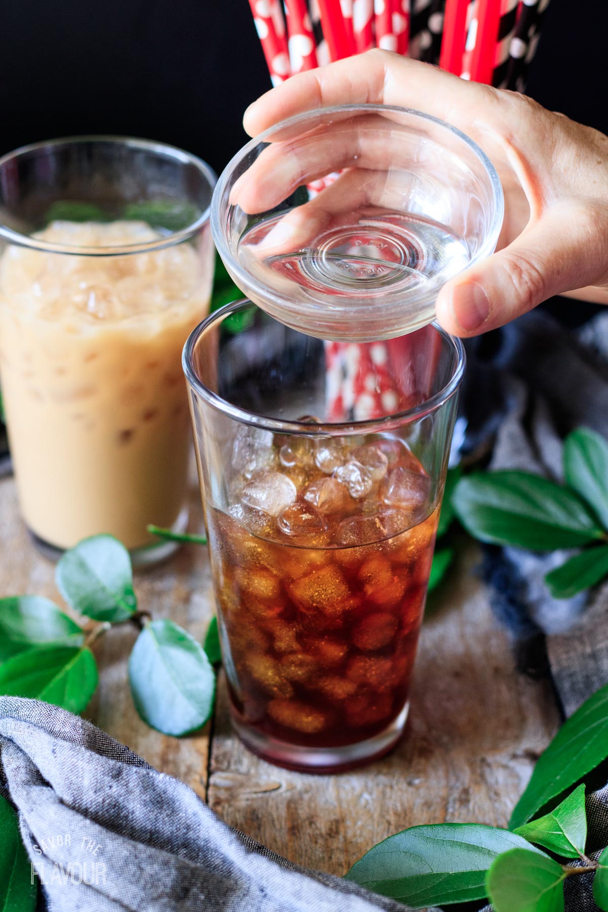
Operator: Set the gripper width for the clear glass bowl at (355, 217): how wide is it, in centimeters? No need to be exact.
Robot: 9 centimeters.
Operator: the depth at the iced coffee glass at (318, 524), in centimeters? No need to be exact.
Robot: 41 centimeters.
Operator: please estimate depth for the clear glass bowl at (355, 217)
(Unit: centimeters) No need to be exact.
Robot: 44 centimeters.
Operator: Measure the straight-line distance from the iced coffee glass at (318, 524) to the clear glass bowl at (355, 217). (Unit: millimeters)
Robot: 102 millimeters.
